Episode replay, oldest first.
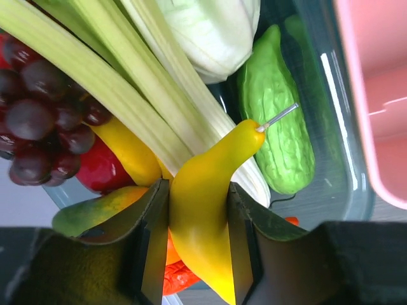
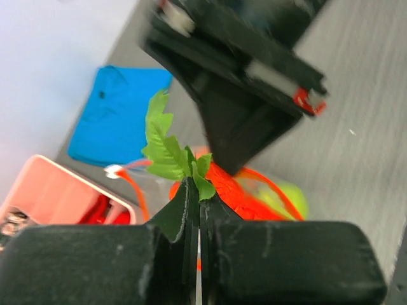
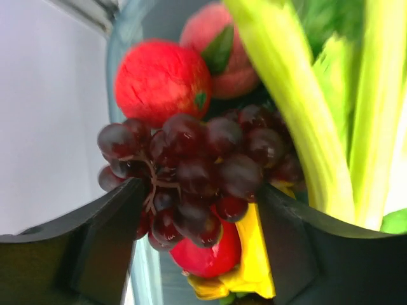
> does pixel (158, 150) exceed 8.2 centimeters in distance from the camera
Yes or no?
Yes
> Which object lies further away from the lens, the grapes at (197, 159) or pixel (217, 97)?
pixel (217, 97)
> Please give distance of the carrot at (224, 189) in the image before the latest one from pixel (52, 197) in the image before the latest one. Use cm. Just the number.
47.7
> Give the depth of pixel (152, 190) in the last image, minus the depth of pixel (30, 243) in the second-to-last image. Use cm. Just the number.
11.0
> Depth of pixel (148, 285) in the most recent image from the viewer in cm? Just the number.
29.4
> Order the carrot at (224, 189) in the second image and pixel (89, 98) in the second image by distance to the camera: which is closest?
carrot at (224, 189) in the second image
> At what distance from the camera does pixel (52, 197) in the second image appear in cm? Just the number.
51.8
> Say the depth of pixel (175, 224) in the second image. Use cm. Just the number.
8.0
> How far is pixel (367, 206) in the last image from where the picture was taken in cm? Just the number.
12.3
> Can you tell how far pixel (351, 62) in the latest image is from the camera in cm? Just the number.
10.9
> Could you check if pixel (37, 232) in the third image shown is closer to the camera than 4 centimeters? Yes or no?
No
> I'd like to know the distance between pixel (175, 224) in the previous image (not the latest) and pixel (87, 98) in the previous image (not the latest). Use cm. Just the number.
65.1
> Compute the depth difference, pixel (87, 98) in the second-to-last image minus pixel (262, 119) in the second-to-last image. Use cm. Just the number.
48.3
